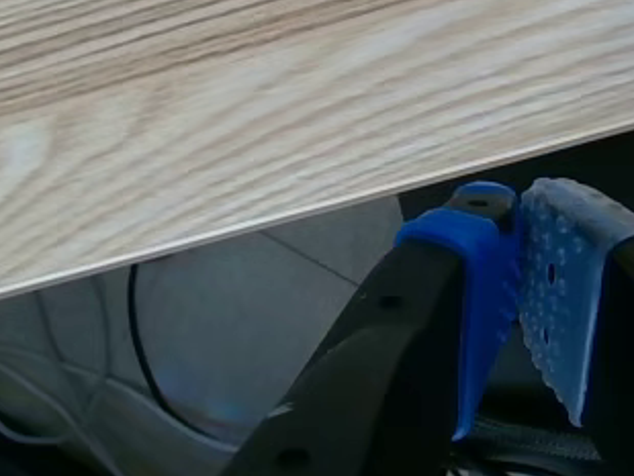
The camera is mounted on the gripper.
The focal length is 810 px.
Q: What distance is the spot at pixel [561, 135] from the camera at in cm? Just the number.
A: 15.4
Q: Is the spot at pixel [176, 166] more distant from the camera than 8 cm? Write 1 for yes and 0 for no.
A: 1
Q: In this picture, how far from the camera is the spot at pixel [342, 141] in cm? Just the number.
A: 16.5
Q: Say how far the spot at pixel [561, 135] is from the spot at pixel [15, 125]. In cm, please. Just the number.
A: 11.4
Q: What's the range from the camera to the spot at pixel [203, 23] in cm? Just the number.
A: 17.1
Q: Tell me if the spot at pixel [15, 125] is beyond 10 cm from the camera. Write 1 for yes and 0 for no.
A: 1
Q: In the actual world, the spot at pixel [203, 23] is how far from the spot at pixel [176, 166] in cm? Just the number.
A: 3.0
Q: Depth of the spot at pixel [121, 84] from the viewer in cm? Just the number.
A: 17.5
